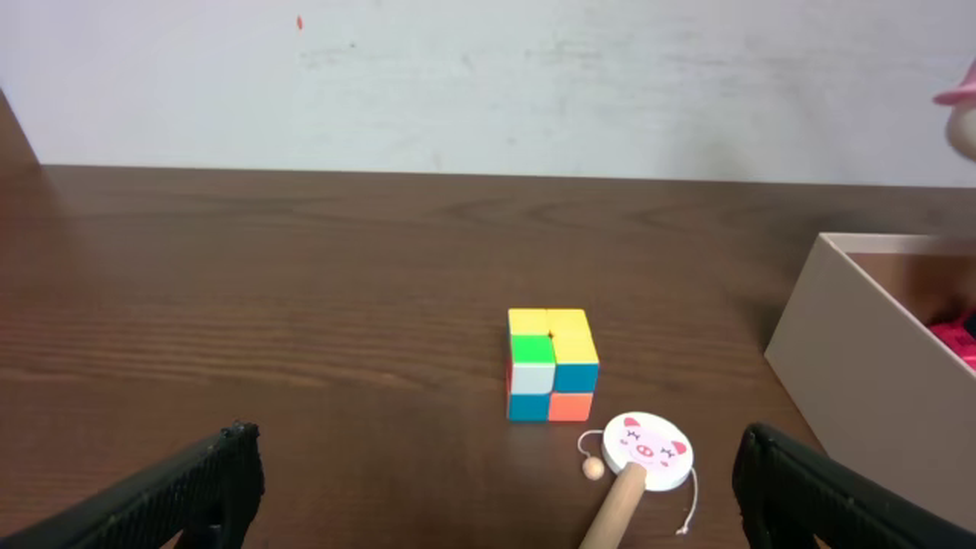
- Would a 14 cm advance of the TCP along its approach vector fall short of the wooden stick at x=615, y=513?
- no
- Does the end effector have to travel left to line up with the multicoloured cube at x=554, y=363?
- no
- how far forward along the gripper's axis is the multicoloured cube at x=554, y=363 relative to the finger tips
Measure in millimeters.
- about 158 mm
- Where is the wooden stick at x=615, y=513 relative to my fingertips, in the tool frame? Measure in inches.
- right: 2.4 in; down: 5.6 in; forward: 3.8 in
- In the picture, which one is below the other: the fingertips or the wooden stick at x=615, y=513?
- the wooden stick at x=615, y=513
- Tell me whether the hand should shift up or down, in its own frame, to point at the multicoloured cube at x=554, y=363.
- down
